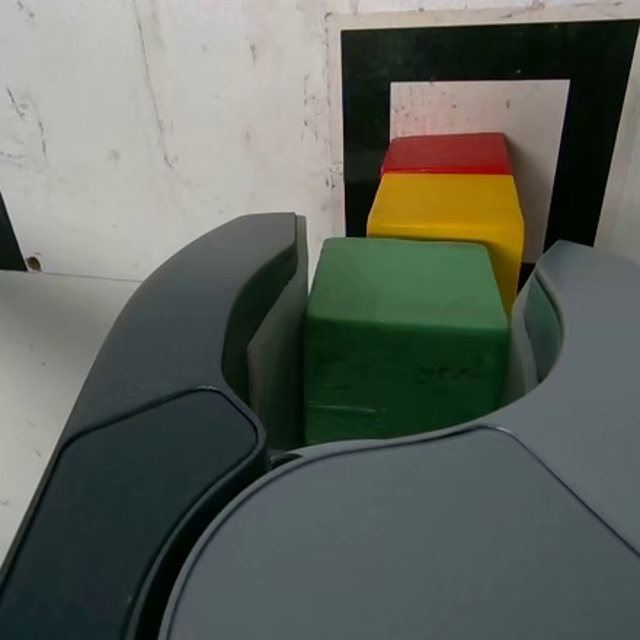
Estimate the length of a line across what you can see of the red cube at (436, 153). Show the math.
Real size ≈ 4.0 cm
Endpoints: (385, 154), (508, 153)
Size in pixels = sqrt((508 - 385)^2 + (154 - 153)^2) = 123 px
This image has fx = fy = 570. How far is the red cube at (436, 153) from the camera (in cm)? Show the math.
Depth = focal length * real size / size in pixels = 570 * 4.0 / 123 = 18.5 cm
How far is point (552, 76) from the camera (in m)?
0.19
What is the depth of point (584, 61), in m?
0.19
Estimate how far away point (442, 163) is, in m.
0.18
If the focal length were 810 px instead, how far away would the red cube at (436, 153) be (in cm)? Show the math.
Depth = focal length * real size / size in pixels = 810 * 4.0 / 123 = 26.3 cm
